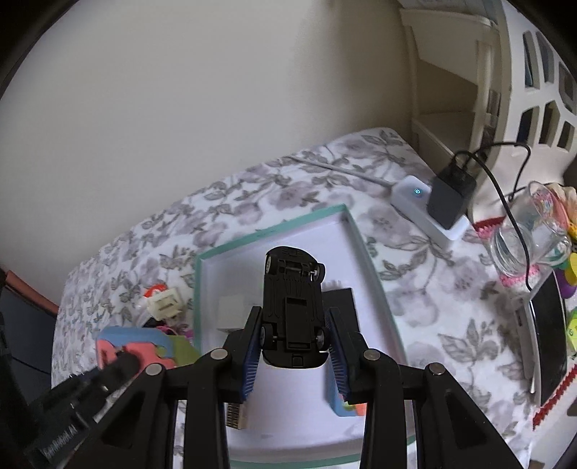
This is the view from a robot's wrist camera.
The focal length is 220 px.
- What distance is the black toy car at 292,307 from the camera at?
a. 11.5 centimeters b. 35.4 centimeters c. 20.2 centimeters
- a
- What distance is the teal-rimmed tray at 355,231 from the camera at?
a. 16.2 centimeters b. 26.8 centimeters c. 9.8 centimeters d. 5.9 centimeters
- b
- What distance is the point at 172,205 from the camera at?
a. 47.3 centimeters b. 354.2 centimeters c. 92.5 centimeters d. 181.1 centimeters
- a
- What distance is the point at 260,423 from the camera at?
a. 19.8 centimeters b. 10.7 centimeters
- a
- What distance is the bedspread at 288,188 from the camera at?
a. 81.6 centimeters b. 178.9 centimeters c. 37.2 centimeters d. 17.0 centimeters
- c
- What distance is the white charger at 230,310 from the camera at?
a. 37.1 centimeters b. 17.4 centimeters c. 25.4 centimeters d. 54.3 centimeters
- c
